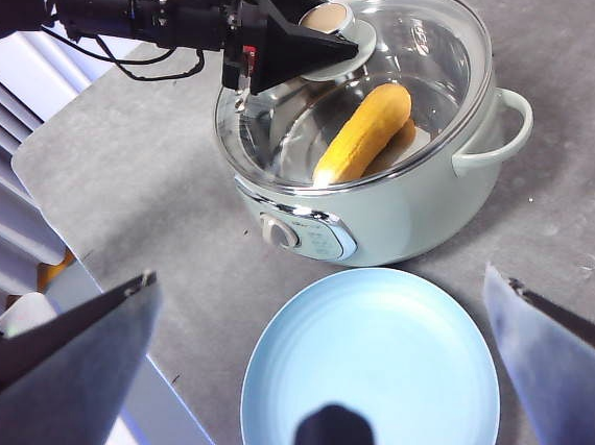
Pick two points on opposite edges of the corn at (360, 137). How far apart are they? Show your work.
True span ≈ 4.2 cm
Opposite edges: (344, 124), (379, 153)
Span in pixels = √((379 - 344)² + (153 - 124)²) = 45 px
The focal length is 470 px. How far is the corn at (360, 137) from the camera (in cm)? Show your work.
Distance from the camera = focal length × true span / span in pixels = 470 × 4.2 / 45 = 43.9 cm
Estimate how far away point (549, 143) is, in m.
0.449
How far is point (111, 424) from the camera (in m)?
0.104
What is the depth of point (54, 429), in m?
0.085
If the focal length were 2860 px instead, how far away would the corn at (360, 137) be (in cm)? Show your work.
Distance from the camera = focal length × true span / span in pixels = 2860 × 4.2 / 45 = 266.9 cm
